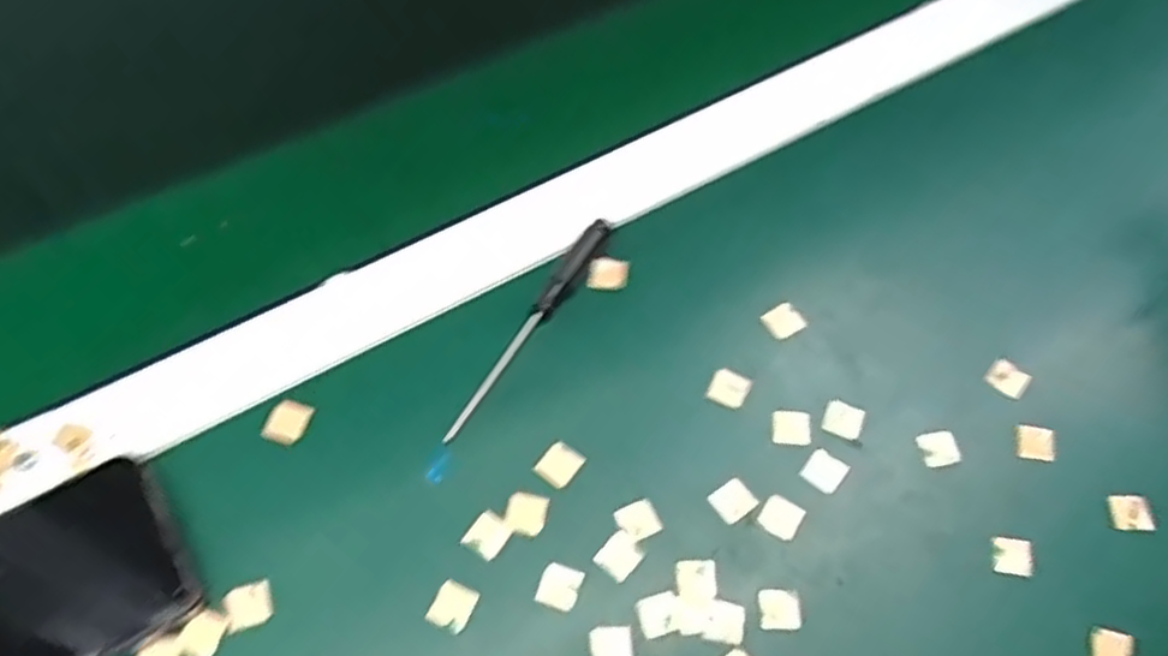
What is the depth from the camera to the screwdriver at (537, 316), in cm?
40.9
